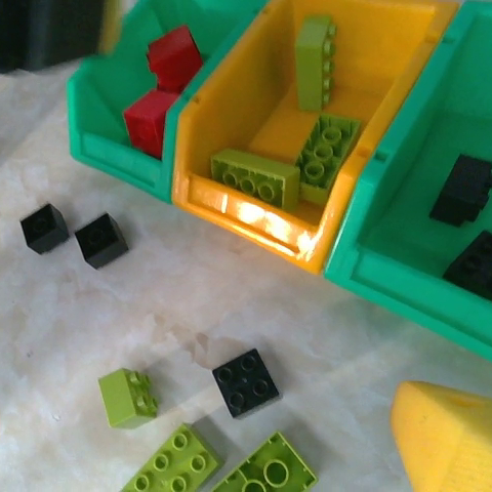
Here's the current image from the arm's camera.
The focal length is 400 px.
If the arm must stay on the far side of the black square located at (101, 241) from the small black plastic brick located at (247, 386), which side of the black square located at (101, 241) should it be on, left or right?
left
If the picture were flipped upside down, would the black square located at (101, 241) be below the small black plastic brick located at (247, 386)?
yes
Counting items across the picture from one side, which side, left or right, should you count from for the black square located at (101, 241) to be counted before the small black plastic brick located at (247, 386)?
left
